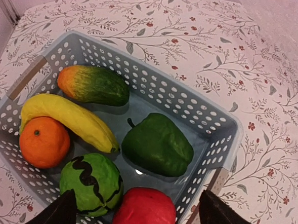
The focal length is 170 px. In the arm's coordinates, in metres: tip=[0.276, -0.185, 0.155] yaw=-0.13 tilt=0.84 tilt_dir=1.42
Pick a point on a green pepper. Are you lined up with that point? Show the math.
Green pepper: at (156, 144)
Going straight down, the gripper lands at: (135, 191)
Gap right in the picture ≈ 0.023 m
Gap up in the picture ≈ 0.053 m
Picture right, in the arm's axes = (cos(yaw), sin(yaw)) = (cos(-0.13), sin(-0.13)) = (0.992, -0.130)
Picture up, in the arm's axes = (-sin(yaw), cos(yaw)) = (0.130, 0.992)
Move = gap right × picture right + gap up × picture up = 0.023 × (0.992, -0.130) + 0.053 × (0.130, 0.992) = (0.030, 0.050) m
Goal = tip + move = (0.276, -0.185) + (0.030, 0.050) = (0.306, -0.135) m
Distance to move = √(0.030² + 0.050²) = 0.058 m
Lined up (within 0.02 m)? 0.058 ≥ 0.02, so no
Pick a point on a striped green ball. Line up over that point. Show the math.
Striped green ball: at (91, 183)
Going straight down, the gripper lands at: (135, 191)
Gap right in the picture ≈ -0.046 m
Gap up in the picture ≈ 0.008 m
Picture right, in the arm's axes = (cos(yaw), sin(yaw)) = (cos(-0.13), sin(-0.13)) = (0.992, -0.130)
Picture up, in the arm's axes = (-sin(yaw), cos(yaw)) = (0.130, 0.992)
Move = gap right × picture right + gap up × picture up = -0.046 × (0.992, -0.130) + 0.008 × (0.130, 0.992) = (-0.045, 0.014) m
Goal = tip + move = (0.276, -0.185) + (-0.045, 0.014) = (0.231, -0.171) m
Distance to move = √((-0.045)² + 0.014²) = 0.047 m
Lined up already (within 0.02 m)? 0.047 ≥ 0.02, so no
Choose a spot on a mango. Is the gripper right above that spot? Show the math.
Mango: at (92, 85)
Going straight down, the gripper lands at: (135, 191)
Gap right in the picture ≈ -0.062 m
Gap up in the picture ≈ 0.139 m
Picture right, in the arm's axes = (cos(yaw), sin(yaw)) = (cos(-0.13), sin(-0.13)) = (0.992, -0.130)
Picture up, in the arm's axes = (-sin(yaw), cos(yaw)) = (0.130, 0.992)
Move = gap right × picture right + gap up × picture up = -0.062 × (0.992, -0.130) + 0.139 × (0.130, 0.992) = (-0.043, 0.146) m
Goal = tip + move = (0.276, -0.185) + (-0.043, 0.146) = (0.233, -0.039) m
Distance to move = √((-0.043)² + 0.146²) = 0.152 m
Lined up (within 0.02 m)? 0.152 ≥ 0.02, so no
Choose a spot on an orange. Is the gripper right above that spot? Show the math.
Orange: at (44, 142)
Going straight down, the gripper lands at: (135, 191)
Gap right in the picture ≈ -0.115 m
Gap up in the picture ≈ 0.053 m
Picture right, in the arm's axes = (cos(yaw), sin(yaw)) = (cos(-0.13), sin(-0.13)) = (0.992, -0.130)
Picture up, in the arm's axes = (-sin(yaw), cos(yaw)) = (0.130, 0.992)
Move = gap right × picture right + gap up × picture up = -0.115 × (0.992, -0.130) + 0.053 × (0.130, 0.992) = (-0.107, 0.068) m
Goal = tip + move = (0.276, -0.185) + (-0.107, 0.068) = (0.169, -0.117) m
Distance to move = √((-0.107)² + 0.068²) = 0.127 m
Lined up (within 0.02 m)? 0.127 ≥ 0.02, so no
